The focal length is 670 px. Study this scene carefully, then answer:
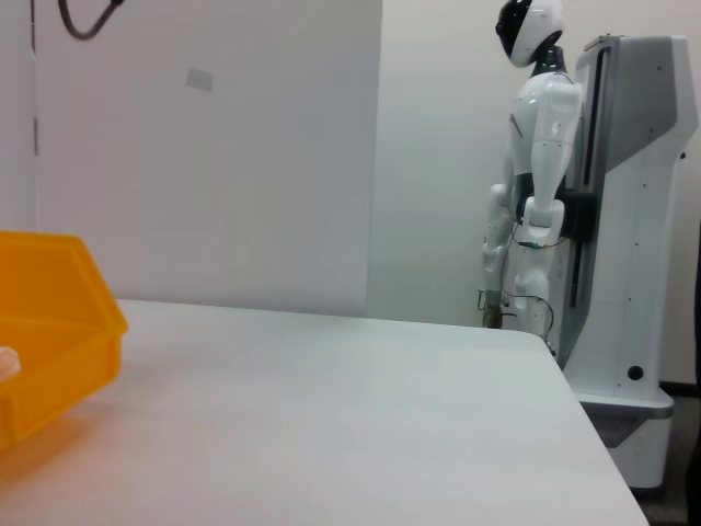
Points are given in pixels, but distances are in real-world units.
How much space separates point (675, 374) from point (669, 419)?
0.744 meters

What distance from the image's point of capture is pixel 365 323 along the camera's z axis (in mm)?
741

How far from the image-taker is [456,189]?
2.482 m

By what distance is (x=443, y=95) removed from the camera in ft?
7.990

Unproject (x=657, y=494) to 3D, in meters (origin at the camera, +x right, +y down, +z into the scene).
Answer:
(0.904, 0.659, 1.937)

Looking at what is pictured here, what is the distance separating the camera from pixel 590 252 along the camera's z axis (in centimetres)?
194.1

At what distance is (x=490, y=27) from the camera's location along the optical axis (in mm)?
2384

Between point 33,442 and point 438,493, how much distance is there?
25.3 cm

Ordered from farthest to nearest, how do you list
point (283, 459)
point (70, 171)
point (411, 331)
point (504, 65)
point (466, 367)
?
point (504, 65), point (70, 171), point (411, 331), point (466, 367), point (283, 459)

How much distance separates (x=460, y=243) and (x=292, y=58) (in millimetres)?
1828

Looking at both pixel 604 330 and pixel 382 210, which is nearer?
pixel 604 330

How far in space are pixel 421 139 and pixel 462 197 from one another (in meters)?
0.265

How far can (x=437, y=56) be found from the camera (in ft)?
7.925

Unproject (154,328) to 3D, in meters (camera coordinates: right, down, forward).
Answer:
(-0.195, 0.065, 0.694)

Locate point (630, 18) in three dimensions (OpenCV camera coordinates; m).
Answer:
(0.989, -0.855, 2.321)

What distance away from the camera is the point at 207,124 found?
30.72 inches

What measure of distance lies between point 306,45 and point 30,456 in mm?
525

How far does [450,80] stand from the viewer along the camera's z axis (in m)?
2.424

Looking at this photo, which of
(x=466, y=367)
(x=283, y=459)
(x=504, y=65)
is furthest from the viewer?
(x=504, y=65)

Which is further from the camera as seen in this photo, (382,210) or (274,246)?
(382,210)

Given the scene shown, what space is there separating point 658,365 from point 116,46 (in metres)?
1.759

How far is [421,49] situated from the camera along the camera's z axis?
7.931 feet

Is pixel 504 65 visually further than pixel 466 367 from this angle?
Yes
